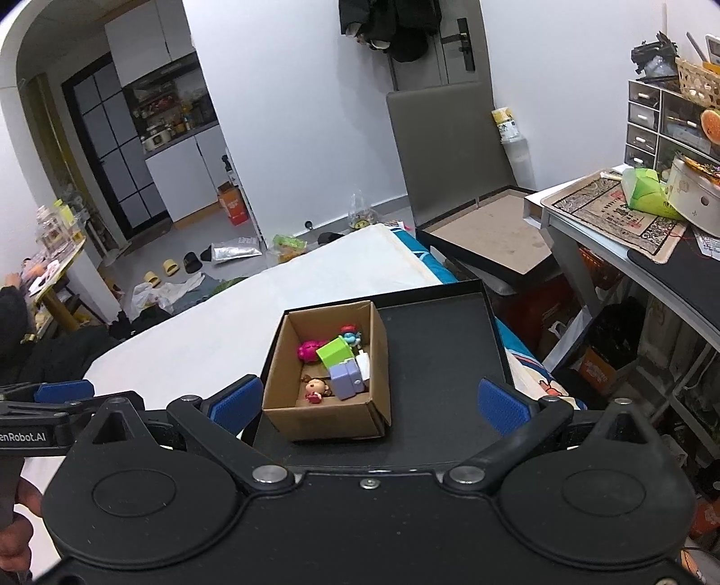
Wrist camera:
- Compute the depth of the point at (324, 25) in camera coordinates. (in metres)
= 1.26
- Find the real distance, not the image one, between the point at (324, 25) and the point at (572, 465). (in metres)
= 1.86
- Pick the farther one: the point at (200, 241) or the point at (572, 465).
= point at (200, 241)
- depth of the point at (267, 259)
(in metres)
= 1.88
